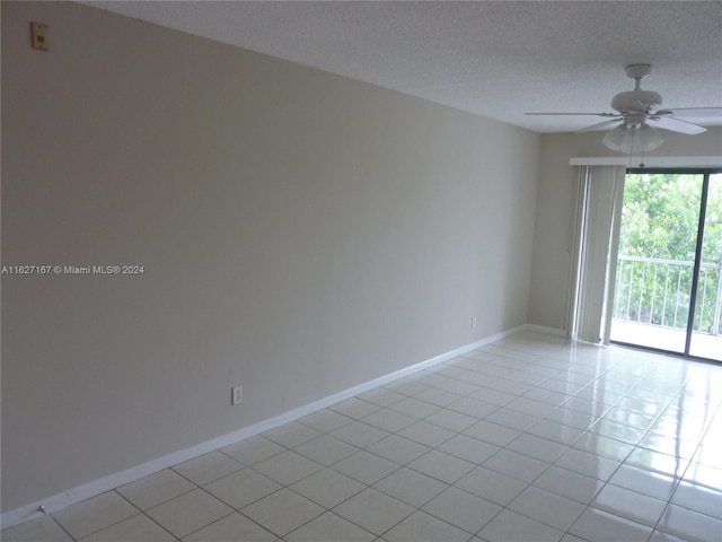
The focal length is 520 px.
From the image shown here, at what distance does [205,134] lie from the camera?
2.89 meters

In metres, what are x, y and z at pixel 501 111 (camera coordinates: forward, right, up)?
(4.74, 1.28, 1.46)

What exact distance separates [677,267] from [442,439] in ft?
12.4

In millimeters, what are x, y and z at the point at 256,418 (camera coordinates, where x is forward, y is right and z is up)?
(3387, -680, -960)

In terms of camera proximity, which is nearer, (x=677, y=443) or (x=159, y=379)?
(x=159, y=379)

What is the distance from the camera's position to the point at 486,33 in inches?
99.7

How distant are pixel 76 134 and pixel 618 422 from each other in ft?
12.7

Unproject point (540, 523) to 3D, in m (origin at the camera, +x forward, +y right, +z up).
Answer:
(2.54, 0.88, -1.23)

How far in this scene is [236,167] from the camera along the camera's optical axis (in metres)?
3.06

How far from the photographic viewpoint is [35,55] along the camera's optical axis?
7.36ft

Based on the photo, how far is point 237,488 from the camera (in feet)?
9.05

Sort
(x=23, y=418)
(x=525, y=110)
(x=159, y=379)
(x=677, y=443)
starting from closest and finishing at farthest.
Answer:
(x=23, y=418) → (x=159, y=379) → (x=677, y=443) → (x=525, y=110)

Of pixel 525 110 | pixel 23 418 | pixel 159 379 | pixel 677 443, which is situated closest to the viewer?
pixel 23 418

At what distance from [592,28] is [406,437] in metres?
2.56

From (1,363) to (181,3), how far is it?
176cm

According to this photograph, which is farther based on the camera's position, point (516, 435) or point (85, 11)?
point (516, 435)

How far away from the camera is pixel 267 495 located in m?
2.71

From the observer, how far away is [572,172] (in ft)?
19.5

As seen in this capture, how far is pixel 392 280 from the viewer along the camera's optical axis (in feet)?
14.1

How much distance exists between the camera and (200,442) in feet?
10.1

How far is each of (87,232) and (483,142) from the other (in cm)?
383

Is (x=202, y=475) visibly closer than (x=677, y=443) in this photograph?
Yes

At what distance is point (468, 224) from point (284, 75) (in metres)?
2.53
